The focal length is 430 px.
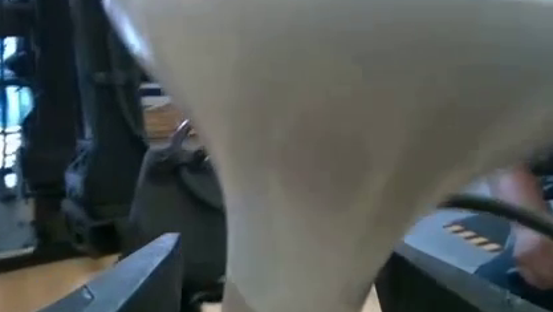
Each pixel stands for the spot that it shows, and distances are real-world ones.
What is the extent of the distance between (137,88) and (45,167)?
20.8 centimetres

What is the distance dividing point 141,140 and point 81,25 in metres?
0.085

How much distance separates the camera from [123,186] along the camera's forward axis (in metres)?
0.282

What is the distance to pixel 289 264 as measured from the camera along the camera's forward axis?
0.273ft

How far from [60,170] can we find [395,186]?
443 millimetres

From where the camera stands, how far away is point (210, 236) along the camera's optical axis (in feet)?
0.672

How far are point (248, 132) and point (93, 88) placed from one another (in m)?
0.243

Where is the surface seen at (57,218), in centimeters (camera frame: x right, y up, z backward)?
(-25.8, -7.3, -47.5)

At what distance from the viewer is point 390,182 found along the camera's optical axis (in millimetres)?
72

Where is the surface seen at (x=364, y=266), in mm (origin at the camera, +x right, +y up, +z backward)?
(17, -22, -85)

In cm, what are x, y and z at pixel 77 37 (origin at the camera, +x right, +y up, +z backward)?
(-13.4, 7.9, -27.8)

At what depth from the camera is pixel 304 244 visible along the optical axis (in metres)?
0.081

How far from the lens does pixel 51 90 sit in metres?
0.397

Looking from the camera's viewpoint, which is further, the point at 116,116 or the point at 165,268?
the point at 116,116

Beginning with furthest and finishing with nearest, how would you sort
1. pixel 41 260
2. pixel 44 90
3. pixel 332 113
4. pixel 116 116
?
pixel 41 260 > pixel 44 90 > pixel 116 116 > pixel 332 113

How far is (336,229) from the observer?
0.257ft

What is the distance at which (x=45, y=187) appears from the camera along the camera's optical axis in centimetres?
44.2

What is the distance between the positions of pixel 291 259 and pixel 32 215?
0.493m

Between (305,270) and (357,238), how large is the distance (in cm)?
1.2

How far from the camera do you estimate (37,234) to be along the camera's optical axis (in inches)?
18.88

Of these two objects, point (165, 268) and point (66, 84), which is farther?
point (66, 84)

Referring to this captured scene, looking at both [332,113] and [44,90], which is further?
[44,90]

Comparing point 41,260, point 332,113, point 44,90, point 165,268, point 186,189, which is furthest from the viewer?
point 41,260
